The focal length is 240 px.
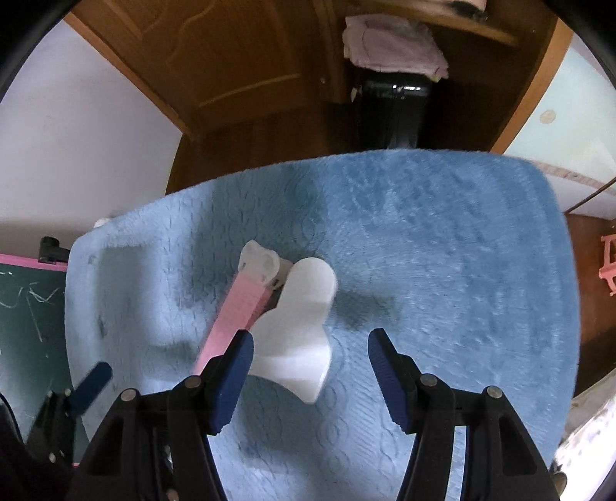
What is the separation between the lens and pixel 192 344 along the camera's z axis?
15.8cm

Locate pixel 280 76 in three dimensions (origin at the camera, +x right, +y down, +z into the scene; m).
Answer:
(-0.132, -0.822, 0.739)

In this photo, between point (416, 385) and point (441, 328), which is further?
point (441, 328)

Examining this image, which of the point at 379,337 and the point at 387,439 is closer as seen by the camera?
the point at 379,337

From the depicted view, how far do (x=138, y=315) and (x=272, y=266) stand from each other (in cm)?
14.9

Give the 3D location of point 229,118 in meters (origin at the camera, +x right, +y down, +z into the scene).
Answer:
(-0.411, -0.776, 0.960)

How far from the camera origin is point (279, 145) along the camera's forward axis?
0.929 metres

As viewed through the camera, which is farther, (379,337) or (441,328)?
(441,328)

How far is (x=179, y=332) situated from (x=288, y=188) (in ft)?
0.448

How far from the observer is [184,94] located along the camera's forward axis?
0.740 meters

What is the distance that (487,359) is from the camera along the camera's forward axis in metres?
0.116

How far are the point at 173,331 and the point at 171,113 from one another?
1.217m

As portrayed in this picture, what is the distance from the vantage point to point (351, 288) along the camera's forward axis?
14.1 cm

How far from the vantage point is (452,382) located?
0.119 meters

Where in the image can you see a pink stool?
(608, 265)

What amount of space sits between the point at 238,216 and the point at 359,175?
9.0 centimetres

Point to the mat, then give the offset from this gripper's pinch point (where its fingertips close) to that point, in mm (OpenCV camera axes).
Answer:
(442, 251), offset (81, -50, 4)

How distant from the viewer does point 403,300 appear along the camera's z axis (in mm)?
134

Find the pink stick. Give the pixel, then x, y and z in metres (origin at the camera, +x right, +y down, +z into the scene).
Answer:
(240,308), at (-0.043, 0.021, 0.139)

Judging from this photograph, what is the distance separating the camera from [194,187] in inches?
7.09
